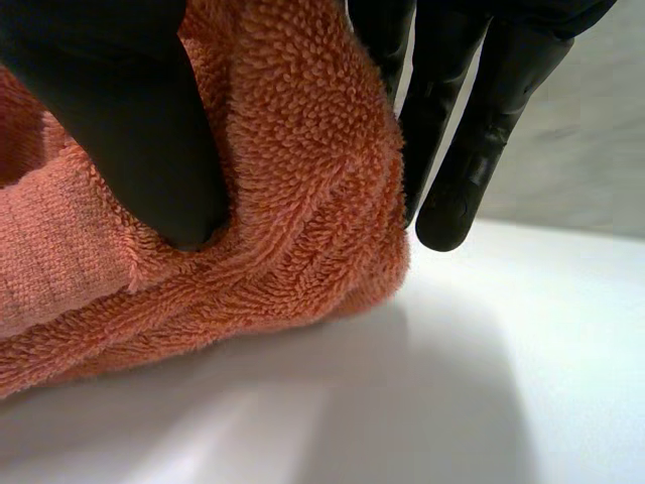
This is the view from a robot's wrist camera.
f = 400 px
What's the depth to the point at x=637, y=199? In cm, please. It's roughly 44.6 centimeters from the lens.
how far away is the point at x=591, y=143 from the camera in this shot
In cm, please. The camera is 44.2 centimeters from the point at x=591, y=143.
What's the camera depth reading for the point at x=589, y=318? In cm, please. The point at x=589, y=318 sits about 25.0 centimeters away.
